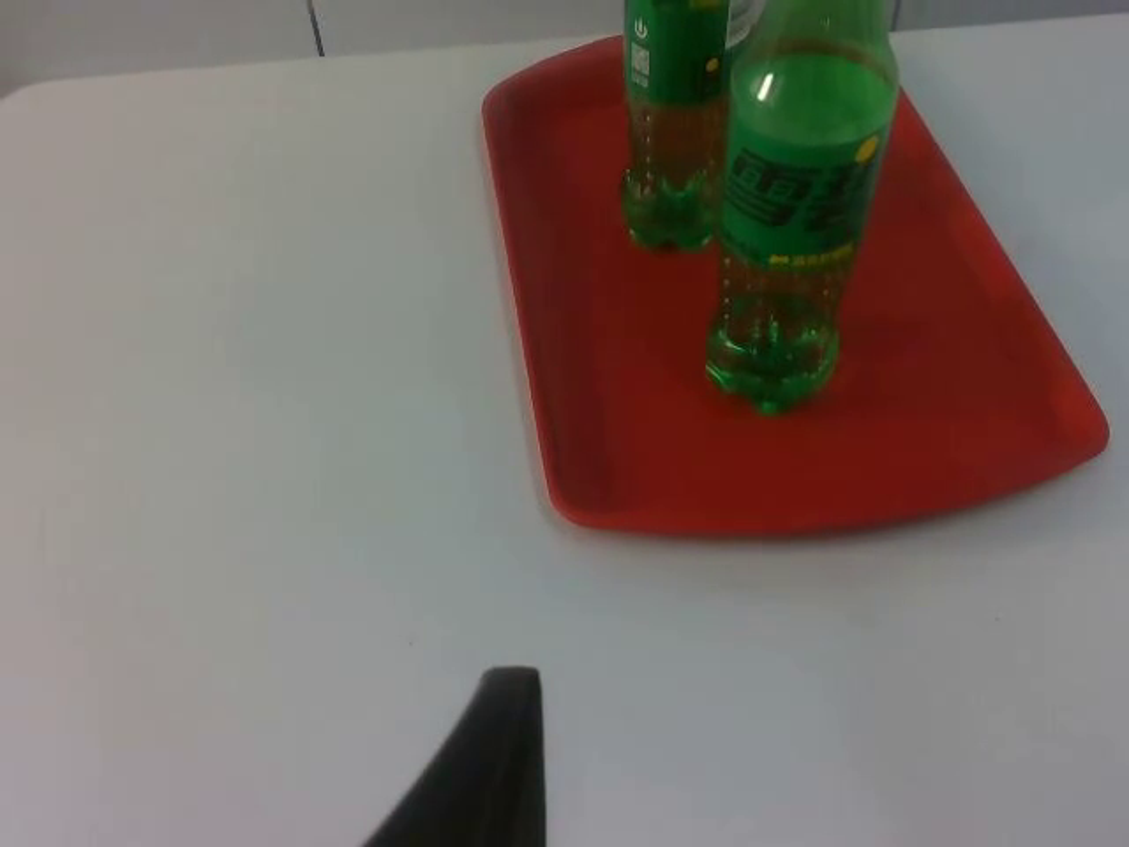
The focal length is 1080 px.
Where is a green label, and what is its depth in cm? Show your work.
Pixel: (798, 202)
Endpoints: (725, 192), (871, 199)
Span in pixels = √((871 − 725)² + (199 − 192)²) = 146 px
True span ≈ 5.7 cm
Distance = focal length × true span ÷ span in pixels = 1080 × 5.7 ÷ 146 = 42.2 cm
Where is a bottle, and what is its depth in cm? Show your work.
Pixel: (814, 87)
Endpoints: (724, 198), (867, 210)
Span in pixels = √((867 − 724)² + (210 − 198)²) = 144 px
True span ≈ 5.6 cm
Distance = focal length × true span ÷ span in pixels = 1080 × 5.6 ÷ 144 = 42.0 cm
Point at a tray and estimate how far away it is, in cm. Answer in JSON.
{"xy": [958, 404], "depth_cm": 51.5}
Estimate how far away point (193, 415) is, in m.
0.522
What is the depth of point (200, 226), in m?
0.614
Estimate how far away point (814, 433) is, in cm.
50.6
